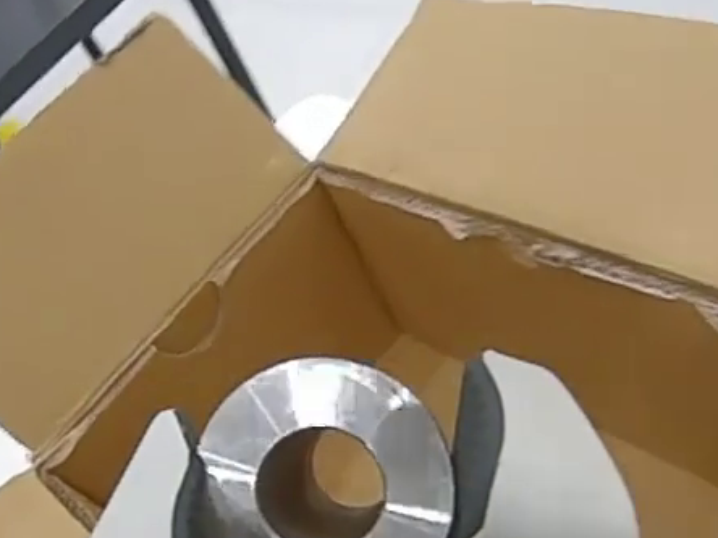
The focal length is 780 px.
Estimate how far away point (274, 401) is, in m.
0.111
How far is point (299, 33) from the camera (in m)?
2.118
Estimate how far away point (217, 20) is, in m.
0.883
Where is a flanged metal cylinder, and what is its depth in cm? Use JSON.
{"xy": [366, 535], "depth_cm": 10.9}
